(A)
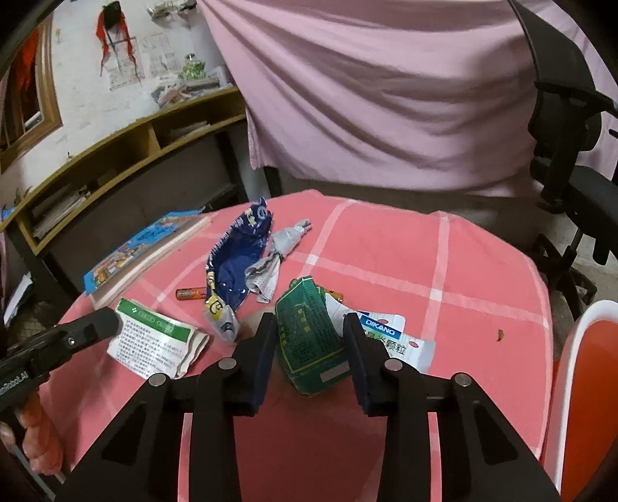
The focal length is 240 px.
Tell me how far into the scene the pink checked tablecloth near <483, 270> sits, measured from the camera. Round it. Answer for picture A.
0.15 metres.
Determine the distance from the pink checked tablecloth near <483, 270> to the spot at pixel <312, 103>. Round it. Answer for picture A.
Straight line: 0.87 metres.
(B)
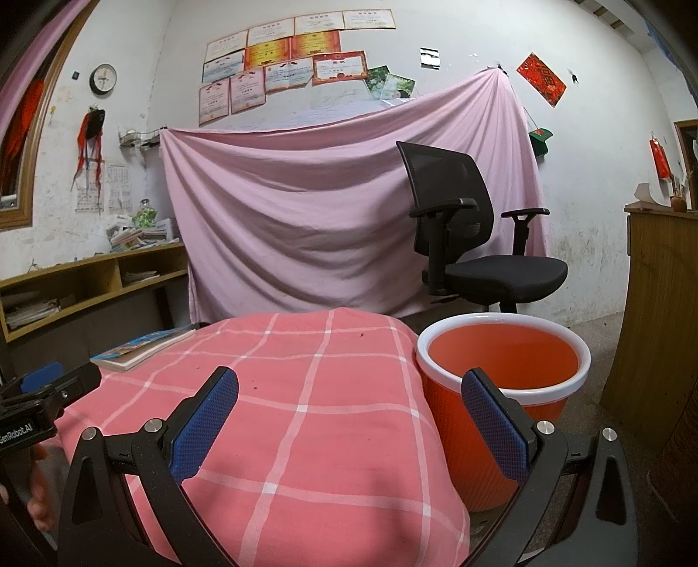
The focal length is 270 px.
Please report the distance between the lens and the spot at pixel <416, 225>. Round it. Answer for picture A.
Close to 0.20 metres.
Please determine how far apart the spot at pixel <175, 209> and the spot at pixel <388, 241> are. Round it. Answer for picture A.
approx 1.16 metres
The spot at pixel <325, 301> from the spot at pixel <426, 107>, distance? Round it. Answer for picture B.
Estimated: 1.05 metres.
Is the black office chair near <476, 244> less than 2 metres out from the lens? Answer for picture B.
yes
